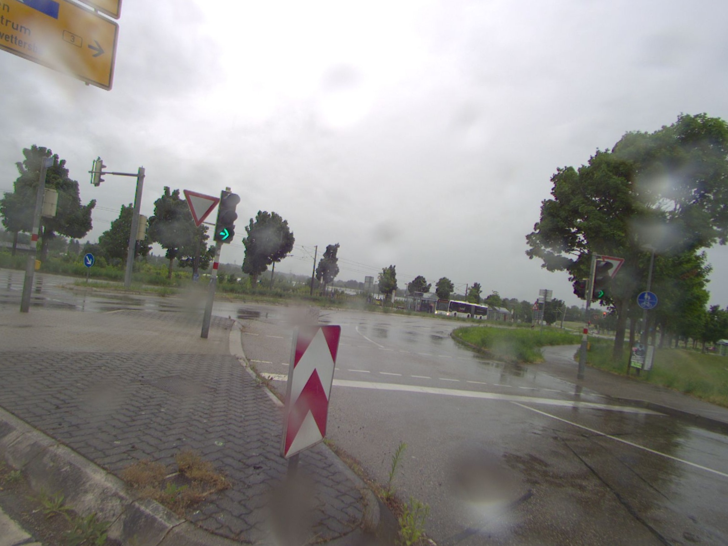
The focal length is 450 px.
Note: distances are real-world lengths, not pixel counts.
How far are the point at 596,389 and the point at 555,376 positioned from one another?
1.67m

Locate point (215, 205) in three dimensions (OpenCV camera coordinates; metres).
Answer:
(-3.38, -1.46, 10.05)

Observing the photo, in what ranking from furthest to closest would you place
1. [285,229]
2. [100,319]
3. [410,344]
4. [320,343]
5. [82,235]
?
[285,229], [82,235], [410,344], [320,343], [100,319]

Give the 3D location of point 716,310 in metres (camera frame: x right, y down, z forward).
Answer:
(60.43, 6.28, 80.52)

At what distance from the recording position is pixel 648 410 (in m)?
10.4

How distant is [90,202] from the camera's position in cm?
3763

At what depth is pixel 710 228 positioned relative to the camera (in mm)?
17900

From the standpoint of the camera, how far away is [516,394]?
9575 millimetres

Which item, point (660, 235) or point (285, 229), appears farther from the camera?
point (285, 229)

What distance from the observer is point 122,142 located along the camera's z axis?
8.43 meters

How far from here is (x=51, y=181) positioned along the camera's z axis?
35886 mm

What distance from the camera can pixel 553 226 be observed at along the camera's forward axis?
19379 millimetres

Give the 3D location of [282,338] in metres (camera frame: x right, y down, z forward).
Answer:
(-2.34, 1.79, 12.64)

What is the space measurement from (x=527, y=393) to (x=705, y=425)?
11.6 feet

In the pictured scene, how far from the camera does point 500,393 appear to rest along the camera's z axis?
9277 millimetres

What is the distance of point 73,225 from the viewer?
3631 cm

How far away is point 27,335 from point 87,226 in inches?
1404

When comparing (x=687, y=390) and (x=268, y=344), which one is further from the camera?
(x=687, y=390)

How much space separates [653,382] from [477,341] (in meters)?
6.16

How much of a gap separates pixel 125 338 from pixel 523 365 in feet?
40.9

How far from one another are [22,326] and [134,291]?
41.1 feet

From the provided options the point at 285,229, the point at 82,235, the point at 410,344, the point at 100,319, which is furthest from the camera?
the point at 285,229

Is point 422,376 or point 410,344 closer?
point 422,376
